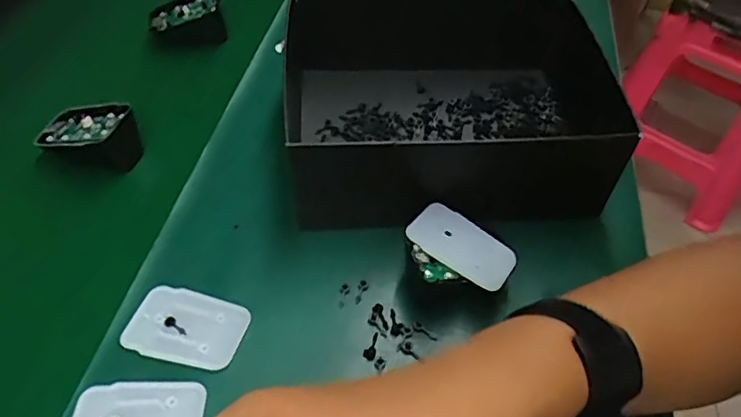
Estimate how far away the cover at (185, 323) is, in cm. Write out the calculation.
Edge pixels: (134, 313), (239, 345)
True size ≈ 6.7 cm
Apparent size = sqrt((239 - 134)^2 + (345 - 313)^2) = 110 px
Focal length ≈ 570 px
Depth = focal length * true size / apparent size = 570 * 6.7 / 110 = 34.7 cm
